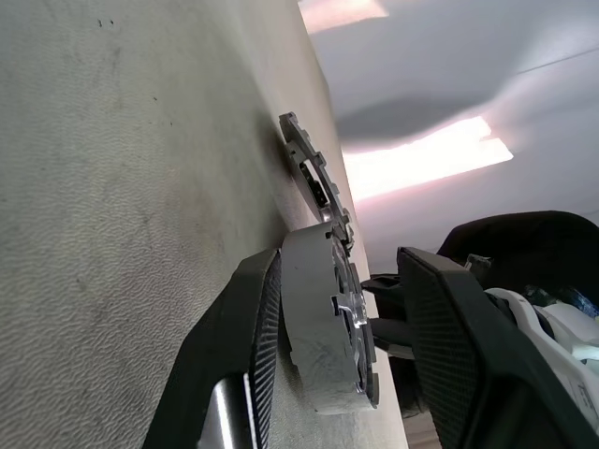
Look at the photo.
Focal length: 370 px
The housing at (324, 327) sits 0.163 meters from the camera.
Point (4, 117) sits 0.073 meters from the camera.
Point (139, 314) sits 0.093 meters from the camera.
